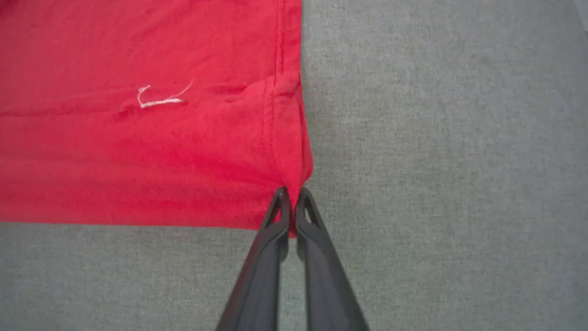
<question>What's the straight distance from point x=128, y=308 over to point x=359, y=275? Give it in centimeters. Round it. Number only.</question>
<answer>15</answer>
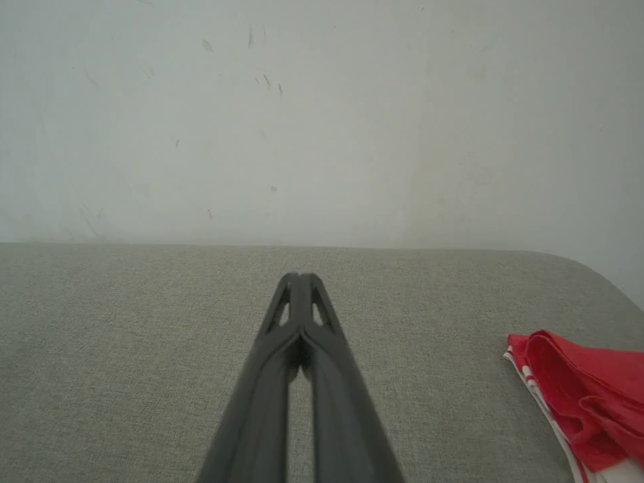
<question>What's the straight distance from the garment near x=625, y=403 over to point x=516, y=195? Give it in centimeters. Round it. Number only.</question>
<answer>39</answer>
